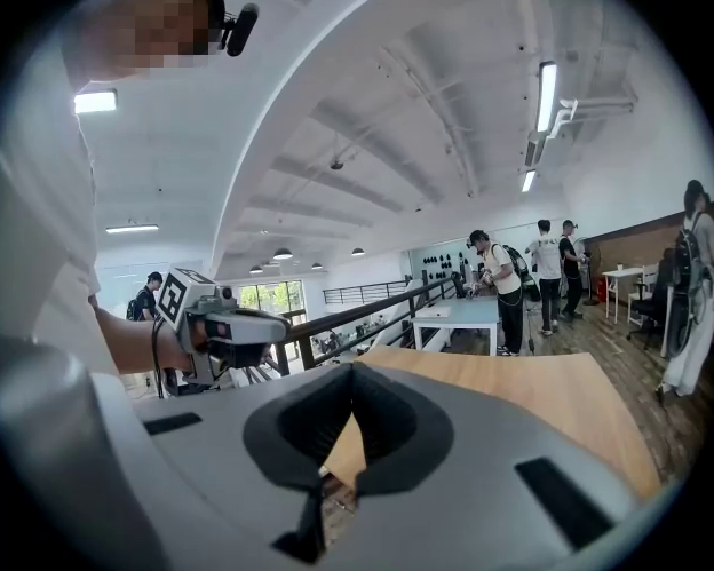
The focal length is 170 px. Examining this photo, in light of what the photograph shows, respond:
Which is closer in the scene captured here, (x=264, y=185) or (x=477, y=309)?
(x=477, y=309)

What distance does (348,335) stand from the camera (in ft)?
31.08

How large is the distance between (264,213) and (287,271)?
10.496 feet

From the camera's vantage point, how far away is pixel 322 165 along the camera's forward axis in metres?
3.14

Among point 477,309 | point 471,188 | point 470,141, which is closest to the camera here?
point 477,309

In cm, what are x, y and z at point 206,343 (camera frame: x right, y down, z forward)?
(-20.2, 8.1, 18.3)

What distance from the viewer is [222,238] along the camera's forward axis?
88.88 inches

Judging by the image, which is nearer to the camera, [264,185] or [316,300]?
[264,185]

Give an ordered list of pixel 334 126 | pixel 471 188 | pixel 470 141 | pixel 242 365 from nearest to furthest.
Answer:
pixel 242 365, pixel 334 126, pixel 470 141, pixel 471 188

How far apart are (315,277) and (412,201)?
16.898 feet

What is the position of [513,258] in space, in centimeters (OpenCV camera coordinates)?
(191.0, -31.5, 168.1)

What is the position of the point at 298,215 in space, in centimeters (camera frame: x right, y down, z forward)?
(-188.2, -222.5, 509.6)

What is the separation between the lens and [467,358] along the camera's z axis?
2.464 feet

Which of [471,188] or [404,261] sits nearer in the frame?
[471,188]

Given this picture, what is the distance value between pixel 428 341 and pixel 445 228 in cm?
469.1

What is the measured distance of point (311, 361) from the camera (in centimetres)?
95.0

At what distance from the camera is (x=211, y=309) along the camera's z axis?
184 millimetres

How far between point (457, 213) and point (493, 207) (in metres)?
1.21

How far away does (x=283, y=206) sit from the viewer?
4.23 m

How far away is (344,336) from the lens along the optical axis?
31.082 ft

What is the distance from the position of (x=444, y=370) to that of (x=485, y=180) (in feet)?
17.85

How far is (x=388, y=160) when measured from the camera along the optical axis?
9.996 feet

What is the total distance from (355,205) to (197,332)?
578.1 centimetres
